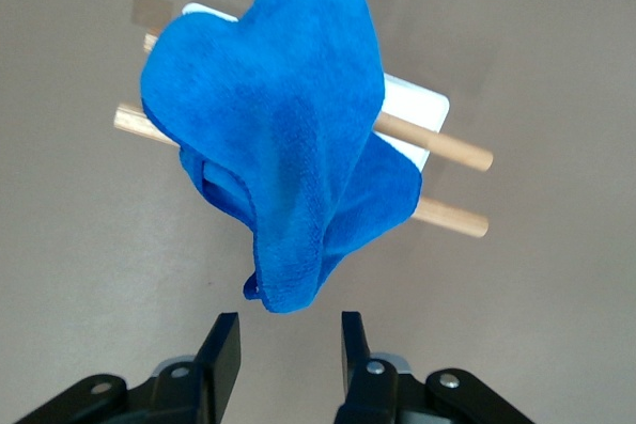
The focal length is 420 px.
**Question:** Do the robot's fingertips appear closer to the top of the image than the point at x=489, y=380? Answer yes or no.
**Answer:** Yes.

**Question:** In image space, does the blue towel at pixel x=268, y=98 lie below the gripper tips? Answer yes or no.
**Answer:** No.

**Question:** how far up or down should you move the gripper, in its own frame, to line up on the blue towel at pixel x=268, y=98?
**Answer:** Move 9.6 cm up.

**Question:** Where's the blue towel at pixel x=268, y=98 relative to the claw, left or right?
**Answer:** Confirmed: left.

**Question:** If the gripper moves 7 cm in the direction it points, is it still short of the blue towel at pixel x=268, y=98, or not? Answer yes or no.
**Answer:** No

